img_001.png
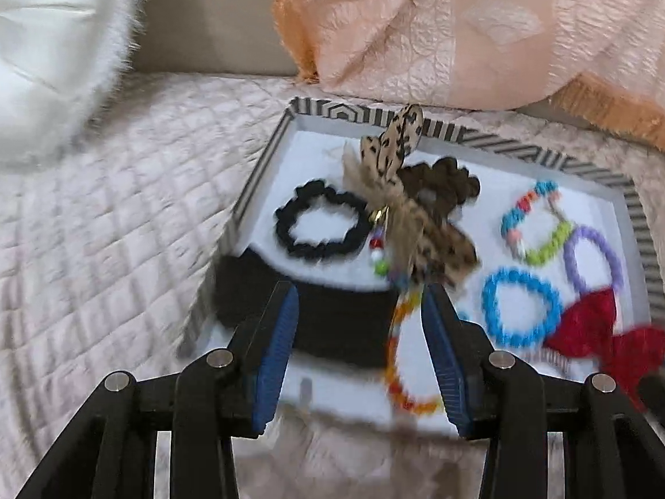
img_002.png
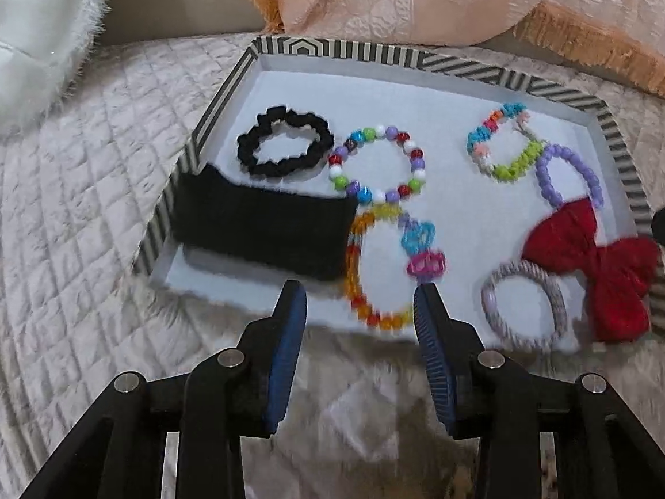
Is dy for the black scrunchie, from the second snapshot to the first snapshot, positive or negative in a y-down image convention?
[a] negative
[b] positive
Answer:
b
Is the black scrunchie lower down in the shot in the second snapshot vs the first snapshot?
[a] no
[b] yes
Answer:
a
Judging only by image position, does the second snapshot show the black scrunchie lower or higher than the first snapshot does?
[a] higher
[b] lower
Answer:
a
